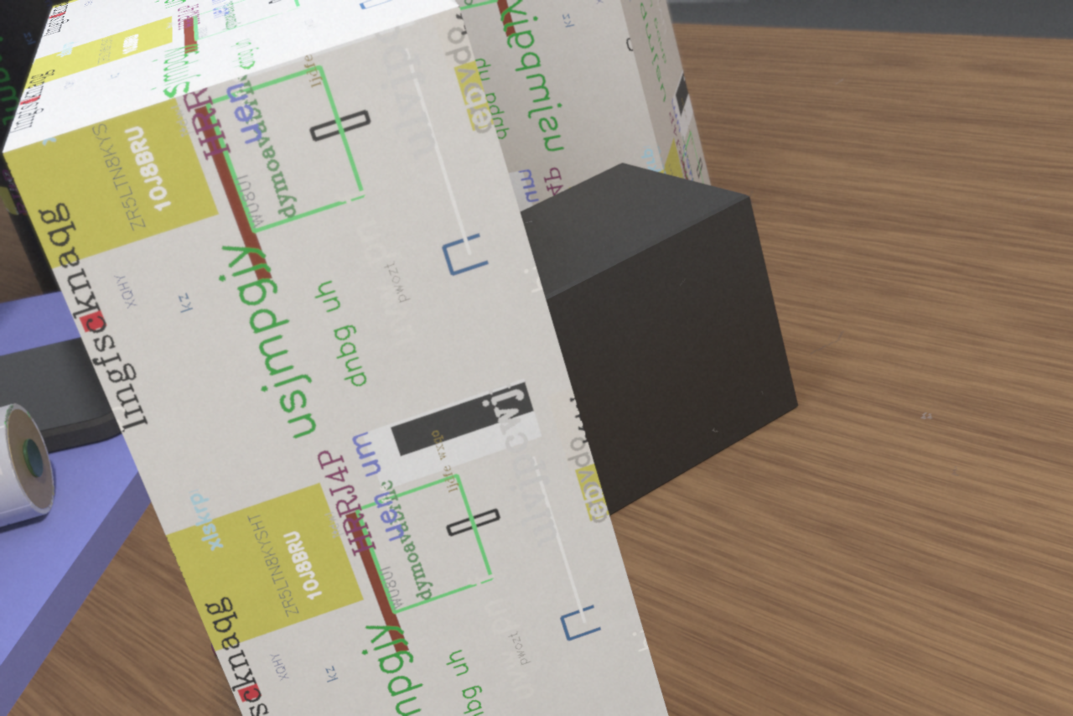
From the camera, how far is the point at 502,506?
0.229 m

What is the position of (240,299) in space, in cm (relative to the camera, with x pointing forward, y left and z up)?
(21.1, 3.7, 0.7)

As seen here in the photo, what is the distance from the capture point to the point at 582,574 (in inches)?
9.26

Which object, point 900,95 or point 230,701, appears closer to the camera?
point 230,701

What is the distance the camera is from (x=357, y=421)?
220mm

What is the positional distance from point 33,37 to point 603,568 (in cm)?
47.3

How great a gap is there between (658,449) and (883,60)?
1.030ft

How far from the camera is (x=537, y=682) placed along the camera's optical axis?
0.789 feet

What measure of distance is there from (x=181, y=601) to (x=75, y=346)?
16.8cm

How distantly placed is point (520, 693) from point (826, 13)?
12.634 ft

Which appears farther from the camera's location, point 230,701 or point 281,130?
point 230,701

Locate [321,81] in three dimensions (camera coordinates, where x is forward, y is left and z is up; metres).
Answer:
(0.203, 0.026, 0.033)

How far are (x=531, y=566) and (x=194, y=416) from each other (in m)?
0.051

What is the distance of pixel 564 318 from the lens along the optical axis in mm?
405

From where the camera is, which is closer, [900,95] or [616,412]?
[616,412]

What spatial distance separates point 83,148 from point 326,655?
7.7cm

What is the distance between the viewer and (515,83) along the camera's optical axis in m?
0.518

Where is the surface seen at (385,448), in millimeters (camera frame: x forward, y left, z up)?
(222, 20, -12)

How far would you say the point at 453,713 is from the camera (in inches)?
9.43

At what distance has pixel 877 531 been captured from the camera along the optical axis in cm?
39.0

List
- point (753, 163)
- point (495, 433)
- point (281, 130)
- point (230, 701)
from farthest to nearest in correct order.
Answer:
point (753, 163), point (230, 701), point (495, 433), point (281, 130)

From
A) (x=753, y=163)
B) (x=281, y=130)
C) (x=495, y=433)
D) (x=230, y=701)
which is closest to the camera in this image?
(x=281, y=130)

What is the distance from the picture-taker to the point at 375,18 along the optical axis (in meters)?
0.205
